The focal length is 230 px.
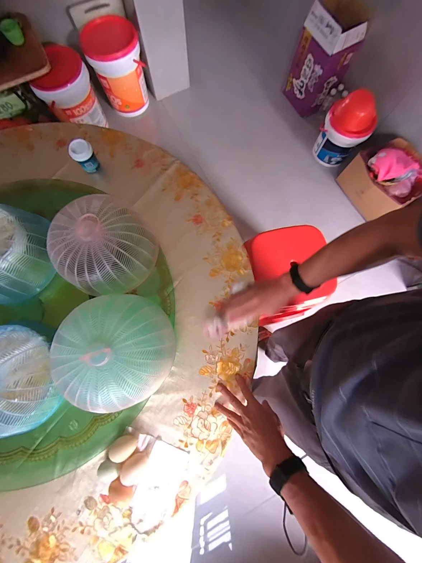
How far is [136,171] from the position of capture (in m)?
0.69

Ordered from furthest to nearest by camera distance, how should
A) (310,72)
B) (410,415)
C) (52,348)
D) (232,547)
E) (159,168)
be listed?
(232,547) > (310,72) > (159,168) > (52,348) > (410,415)

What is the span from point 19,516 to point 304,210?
71.85 inches

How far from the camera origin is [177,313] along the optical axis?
0.61 meters

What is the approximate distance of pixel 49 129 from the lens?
2.331 ft

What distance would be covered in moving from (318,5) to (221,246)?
1.42 meters

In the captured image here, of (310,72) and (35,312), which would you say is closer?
(35,312)

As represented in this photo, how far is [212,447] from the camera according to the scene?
53.9 cm

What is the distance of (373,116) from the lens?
125.6cm

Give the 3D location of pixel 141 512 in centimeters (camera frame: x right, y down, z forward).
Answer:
(-15.3, 51.2, 51.4)

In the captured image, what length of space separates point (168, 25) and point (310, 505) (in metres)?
1.92

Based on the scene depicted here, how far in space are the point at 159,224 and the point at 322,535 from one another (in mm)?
652

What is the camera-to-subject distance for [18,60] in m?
1.07

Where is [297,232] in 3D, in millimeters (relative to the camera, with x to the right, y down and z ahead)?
(320, -183, 860)

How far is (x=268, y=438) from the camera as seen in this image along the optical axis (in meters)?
0.43

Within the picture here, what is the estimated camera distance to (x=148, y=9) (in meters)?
1.14

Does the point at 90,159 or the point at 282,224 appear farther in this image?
the point at 282,224

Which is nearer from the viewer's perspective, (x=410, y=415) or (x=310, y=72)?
(x=410, y=415)

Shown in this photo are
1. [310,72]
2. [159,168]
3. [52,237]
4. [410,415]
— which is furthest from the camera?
[310,72]

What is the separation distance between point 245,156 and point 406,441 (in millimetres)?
1778

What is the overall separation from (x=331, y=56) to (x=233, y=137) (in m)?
0.66

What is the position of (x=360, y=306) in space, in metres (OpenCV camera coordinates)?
(0.263, 0.043, 0.410)

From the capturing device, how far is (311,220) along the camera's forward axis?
1591 mm
